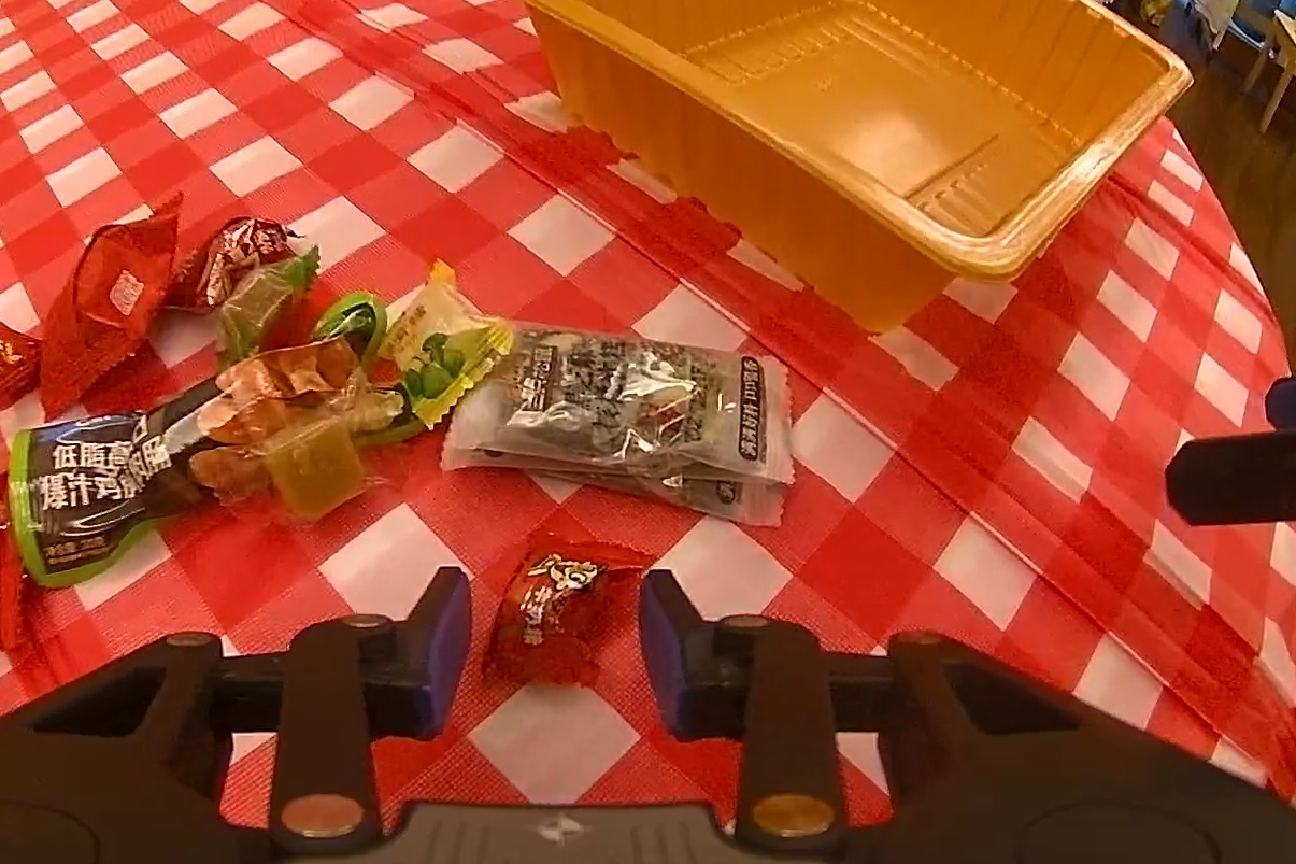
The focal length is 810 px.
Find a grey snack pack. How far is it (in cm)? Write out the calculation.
Position in the image: (623, 424)
Opposite edges: (476, 391), (789, 424)
Size in pixels = √((789 − 476)² + (424 − 391)²) = 315 px
Physical size ≈ 8.0 cm
Depth = focal length × physical size / size in pixels = 810 × 8.0 / 315 = 20.6 cm
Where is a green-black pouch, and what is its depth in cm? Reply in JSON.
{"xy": [96, 489], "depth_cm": 17.8}
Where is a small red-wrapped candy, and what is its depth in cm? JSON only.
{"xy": [553, 620], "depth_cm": 16.6}
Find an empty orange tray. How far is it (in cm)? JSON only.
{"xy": [1098, 158], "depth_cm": 21.2}
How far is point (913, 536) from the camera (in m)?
0.20
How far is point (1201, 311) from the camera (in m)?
0.27
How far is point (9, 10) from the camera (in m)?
0.39
